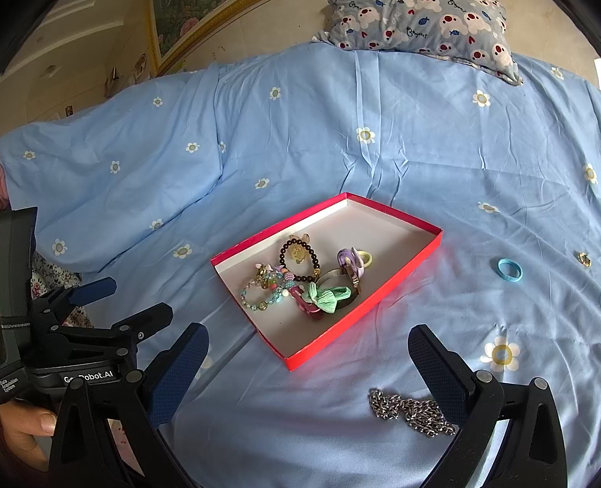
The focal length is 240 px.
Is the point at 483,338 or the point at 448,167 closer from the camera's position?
the point at 483,338

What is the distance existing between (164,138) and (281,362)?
87.4 centimetres

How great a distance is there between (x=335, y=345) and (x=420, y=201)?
326 mm

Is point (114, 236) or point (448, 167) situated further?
point (114, 236)

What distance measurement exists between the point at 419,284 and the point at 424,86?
497 millimetres

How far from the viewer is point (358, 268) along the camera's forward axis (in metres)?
0.29

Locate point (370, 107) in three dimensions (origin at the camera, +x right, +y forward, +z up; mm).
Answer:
(173, 516, 348)

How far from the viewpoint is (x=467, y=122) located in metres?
0.41

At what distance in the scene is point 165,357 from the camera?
6.9cm

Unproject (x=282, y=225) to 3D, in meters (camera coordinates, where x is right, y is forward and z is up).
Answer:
(-0.030, 0.403, 0.032)

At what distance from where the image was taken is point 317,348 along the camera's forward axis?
0.710ft

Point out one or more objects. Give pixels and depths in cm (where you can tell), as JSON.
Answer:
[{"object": "patterned pillow", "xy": [418, 21]}, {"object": "silver chain", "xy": [412, 410]}, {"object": "dark bead bracelet", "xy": [297, 261]}, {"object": "pastel bead bracelet", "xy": [259, 295]}, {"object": "shallow red box", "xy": [395, 276], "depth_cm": 25.9}, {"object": "blue hair tie", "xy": [509, 269]}]

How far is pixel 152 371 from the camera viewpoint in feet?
0.20

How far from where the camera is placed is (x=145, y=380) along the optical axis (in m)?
0.06

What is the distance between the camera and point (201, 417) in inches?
6.73

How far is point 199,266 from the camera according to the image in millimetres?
429

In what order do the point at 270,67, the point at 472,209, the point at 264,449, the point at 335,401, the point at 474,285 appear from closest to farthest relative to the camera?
the point at 264,449 < the point at 335,401 < the point at 474,285 < the point at 472,209 < the point at 270,67

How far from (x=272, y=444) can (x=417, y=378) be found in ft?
0.45
